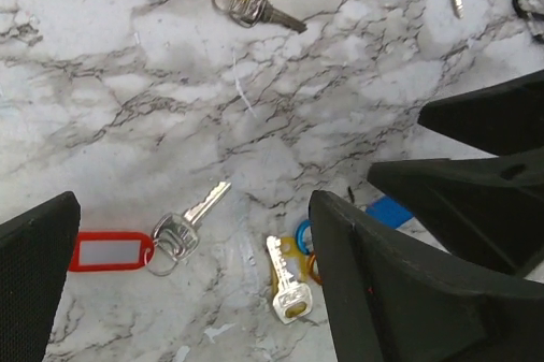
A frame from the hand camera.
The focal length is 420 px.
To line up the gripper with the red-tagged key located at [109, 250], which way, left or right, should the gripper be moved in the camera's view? Left
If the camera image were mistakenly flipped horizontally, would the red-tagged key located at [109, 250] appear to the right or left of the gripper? Right
